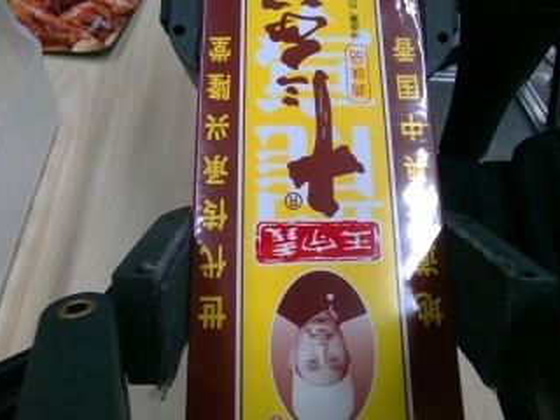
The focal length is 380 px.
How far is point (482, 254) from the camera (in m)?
0.073
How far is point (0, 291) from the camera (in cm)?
17.9
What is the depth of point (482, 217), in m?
0.314
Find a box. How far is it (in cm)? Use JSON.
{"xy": [322, 335], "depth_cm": 7.9}
